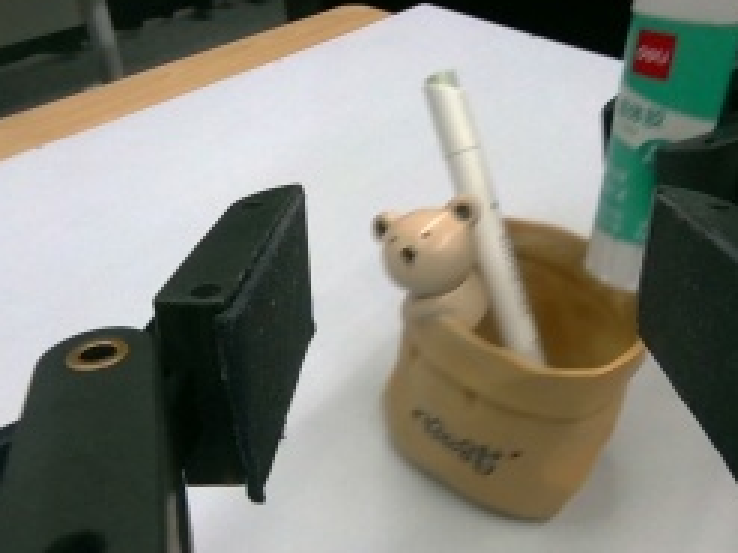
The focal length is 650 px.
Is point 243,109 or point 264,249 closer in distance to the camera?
point 264,249

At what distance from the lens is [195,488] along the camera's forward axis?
23.7 centimetres

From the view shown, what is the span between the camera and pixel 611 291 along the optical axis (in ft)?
0.695

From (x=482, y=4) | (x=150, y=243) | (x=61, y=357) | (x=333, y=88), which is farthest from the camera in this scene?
(x=482, y=4)

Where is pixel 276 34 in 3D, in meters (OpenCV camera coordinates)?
(-0.087, -0.231, 0.624)

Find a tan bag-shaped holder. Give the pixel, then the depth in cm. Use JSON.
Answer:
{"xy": [512, 402], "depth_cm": 18.4}

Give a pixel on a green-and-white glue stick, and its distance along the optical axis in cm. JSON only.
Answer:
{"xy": [673, 73], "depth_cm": 14.5}

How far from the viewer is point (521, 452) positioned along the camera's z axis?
195 mm

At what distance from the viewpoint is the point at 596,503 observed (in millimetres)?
224

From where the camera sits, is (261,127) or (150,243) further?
(261,127)

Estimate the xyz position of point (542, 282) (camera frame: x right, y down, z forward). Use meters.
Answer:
(0.064, 0.002, 0.234)

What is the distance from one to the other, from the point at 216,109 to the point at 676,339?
423 mm

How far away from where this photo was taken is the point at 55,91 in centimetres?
195.3

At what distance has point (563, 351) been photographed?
239 mm

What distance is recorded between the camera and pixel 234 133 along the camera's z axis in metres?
0.439

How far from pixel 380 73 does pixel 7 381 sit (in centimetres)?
34.6

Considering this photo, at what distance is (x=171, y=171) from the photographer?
40.2cm

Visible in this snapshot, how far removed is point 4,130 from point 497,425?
0.439 m

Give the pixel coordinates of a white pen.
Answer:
(479, 201)

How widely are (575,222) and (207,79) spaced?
0.336m
